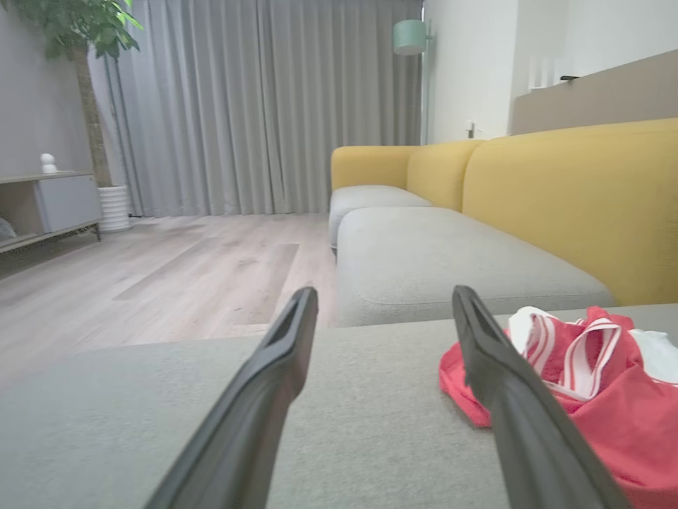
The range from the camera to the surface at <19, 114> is 2.4 metres.
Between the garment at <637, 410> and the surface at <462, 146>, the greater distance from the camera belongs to the surface at <462, 146>.
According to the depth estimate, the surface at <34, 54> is 2.6 metres from the camera.
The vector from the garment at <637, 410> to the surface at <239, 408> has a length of 0.3 metres.
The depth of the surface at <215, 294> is 1.6 metres.
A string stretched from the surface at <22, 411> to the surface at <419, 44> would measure 3.3 metres.
